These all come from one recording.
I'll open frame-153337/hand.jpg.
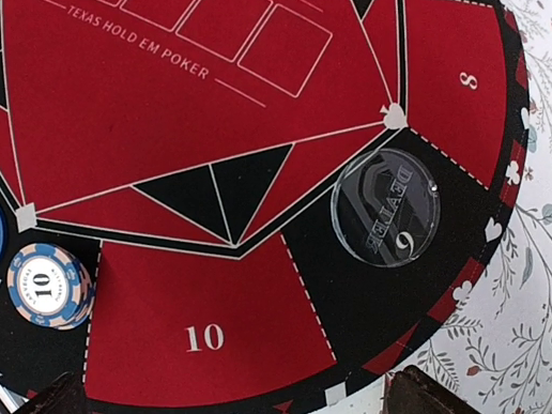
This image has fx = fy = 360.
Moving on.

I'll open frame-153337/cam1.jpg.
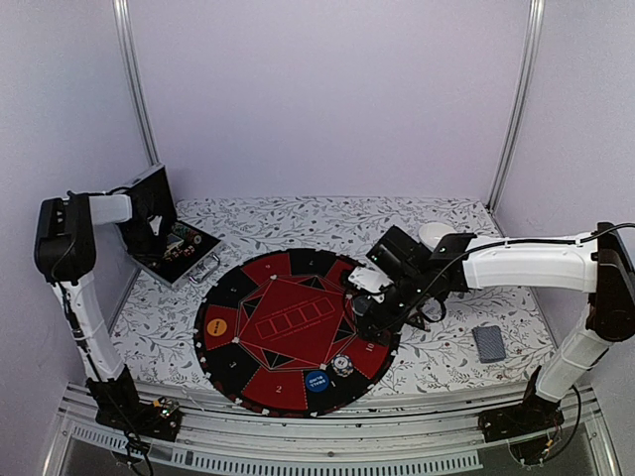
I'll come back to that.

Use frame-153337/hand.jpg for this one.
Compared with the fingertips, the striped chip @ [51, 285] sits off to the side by 8 centimetres to the left.
